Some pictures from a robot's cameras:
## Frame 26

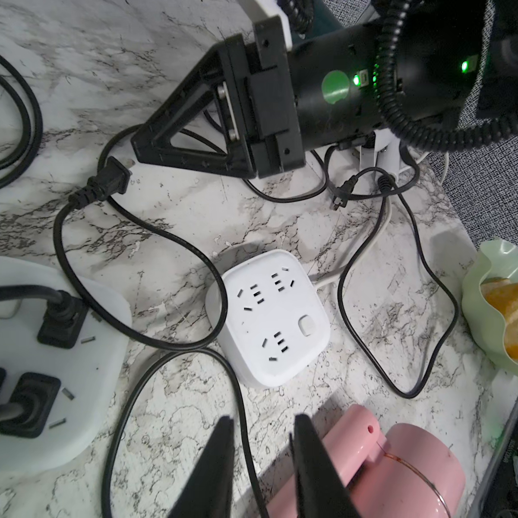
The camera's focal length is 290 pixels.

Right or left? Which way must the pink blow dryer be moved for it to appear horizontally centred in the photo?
left
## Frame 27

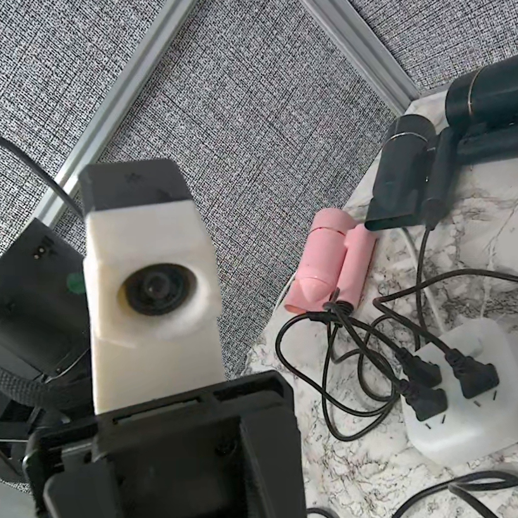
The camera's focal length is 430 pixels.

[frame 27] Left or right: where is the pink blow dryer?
right
